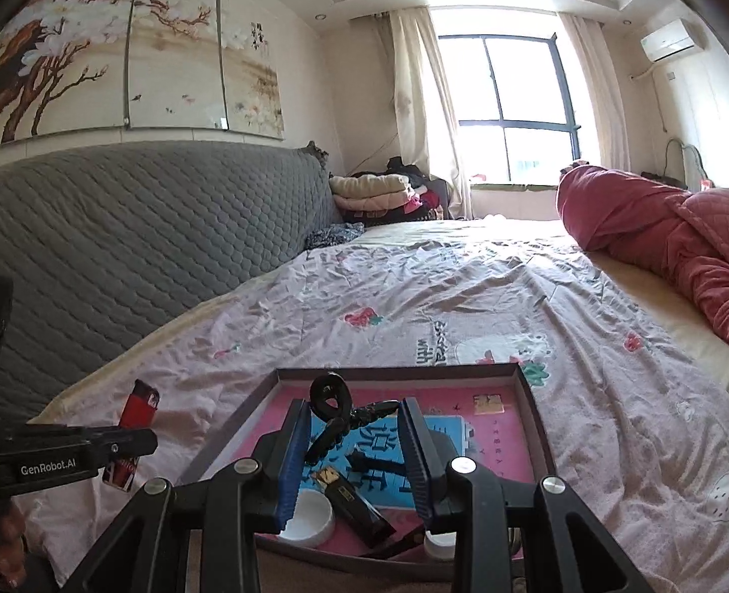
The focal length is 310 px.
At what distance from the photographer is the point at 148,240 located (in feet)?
2.225

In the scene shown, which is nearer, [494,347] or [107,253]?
[494,347]

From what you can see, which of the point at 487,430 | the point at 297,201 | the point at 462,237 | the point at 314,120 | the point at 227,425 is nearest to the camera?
the point at 487,430

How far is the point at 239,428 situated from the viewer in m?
0.295

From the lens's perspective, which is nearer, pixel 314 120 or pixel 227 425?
pixel 227 425

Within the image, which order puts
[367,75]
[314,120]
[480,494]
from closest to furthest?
1. [480,494]
2. [314,120]
3. [367,75]

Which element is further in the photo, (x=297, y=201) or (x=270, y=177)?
(x=297, y=201)

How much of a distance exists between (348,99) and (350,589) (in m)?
3.246

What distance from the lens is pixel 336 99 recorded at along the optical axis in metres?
2.606

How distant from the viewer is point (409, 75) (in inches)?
89.82

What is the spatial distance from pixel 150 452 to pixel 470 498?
0.202 meters

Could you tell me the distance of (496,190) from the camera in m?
2.595

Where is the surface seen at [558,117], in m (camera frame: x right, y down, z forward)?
(2.244, -2.142, 2.610)

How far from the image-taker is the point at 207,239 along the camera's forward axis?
0.897 metres

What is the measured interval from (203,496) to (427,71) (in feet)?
10.328

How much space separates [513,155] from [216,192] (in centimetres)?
320.6

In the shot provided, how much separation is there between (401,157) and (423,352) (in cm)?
252.7

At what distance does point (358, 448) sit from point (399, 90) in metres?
2.914

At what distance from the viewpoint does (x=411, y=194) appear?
191.3 cm

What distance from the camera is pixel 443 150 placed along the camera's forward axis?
8.063 feet

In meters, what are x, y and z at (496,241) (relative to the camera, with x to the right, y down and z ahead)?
(0.467, -0.201, 1.014)

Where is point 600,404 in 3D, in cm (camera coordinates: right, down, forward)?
(26.6, 11.1, 25.4)

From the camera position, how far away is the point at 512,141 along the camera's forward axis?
113.93 inches
